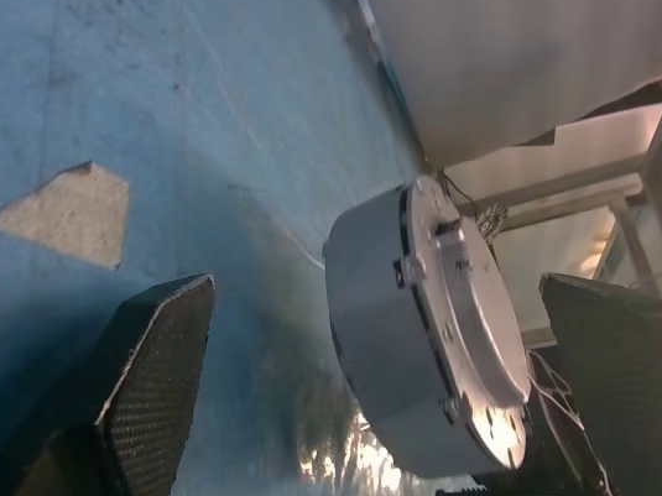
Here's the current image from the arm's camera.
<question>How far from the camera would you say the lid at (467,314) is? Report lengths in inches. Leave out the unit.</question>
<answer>4.9</answer>
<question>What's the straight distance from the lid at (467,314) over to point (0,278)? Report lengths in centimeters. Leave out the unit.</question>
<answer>10.2</answer>
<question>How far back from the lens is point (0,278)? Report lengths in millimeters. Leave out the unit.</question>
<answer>83</answer>
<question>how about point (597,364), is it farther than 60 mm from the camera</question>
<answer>yes</answer>
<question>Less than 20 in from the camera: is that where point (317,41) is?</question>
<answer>yes</answer>
